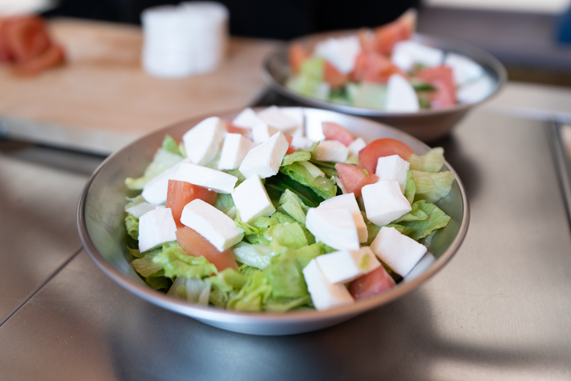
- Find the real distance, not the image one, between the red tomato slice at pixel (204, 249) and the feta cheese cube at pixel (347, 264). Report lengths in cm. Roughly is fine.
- Around 8 centimeters
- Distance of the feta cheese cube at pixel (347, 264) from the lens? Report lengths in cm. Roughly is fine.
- Around 31 centimeters
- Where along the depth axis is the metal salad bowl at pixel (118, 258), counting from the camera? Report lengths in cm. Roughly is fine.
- Around 33 centimeters
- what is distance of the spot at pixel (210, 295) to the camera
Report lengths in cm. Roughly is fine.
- Around 32 centimeters
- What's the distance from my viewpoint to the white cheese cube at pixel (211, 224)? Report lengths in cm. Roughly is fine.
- Around 34 centimeters
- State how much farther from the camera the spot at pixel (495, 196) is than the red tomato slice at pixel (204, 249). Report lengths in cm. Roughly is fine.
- Around 13 centimeters
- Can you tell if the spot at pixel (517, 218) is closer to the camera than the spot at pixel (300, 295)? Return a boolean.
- False
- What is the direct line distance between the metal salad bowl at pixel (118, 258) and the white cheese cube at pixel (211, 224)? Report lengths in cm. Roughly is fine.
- Around 5 centimeters
